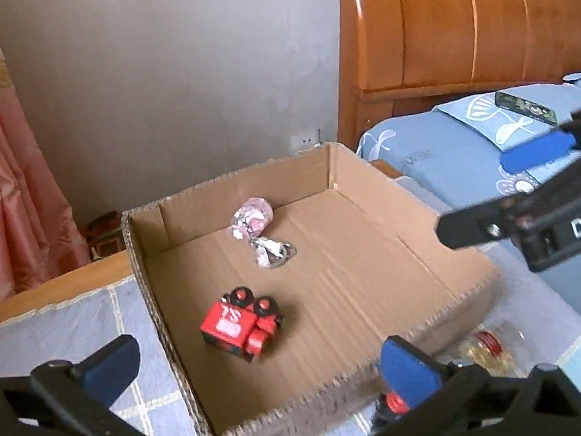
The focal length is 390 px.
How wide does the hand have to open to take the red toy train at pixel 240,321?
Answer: 0.050 m
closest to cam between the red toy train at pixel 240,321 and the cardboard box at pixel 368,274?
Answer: the red toy train
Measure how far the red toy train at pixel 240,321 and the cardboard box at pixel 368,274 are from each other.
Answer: 0.138 m
